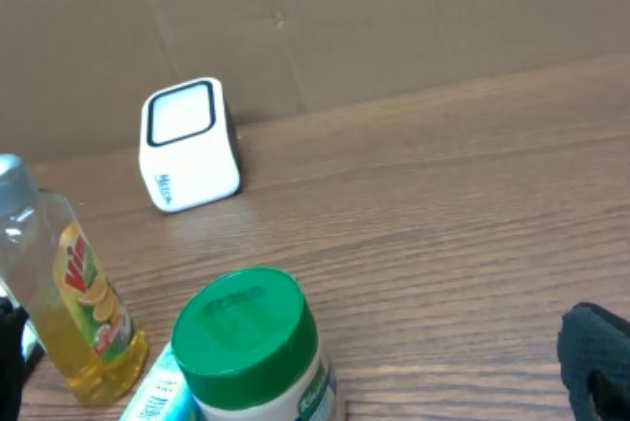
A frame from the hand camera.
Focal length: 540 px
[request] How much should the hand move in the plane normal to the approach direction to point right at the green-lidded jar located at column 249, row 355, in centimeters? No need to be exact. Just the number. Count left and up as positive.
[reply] [2, -11]
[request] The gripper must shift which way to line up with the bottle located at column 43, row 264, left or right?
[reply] left
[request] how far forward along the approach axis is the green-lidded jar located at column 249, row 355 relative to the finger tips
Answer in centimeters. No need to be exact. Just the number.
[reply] 10
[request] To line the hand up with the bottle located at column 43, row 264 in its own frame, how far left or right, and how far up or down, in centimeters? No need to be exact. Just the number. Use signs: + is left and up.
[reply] [15, -12]
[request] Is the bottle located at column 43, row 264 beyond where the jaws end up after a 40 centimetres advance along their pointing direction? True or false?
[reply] False.
